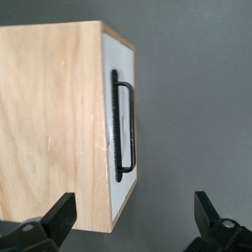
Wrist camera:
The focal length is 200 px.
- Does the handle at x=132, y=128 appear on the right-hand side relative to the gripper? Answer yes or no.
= No
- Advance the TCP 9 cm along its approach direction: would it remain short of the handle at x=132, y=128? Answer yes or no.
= Yes
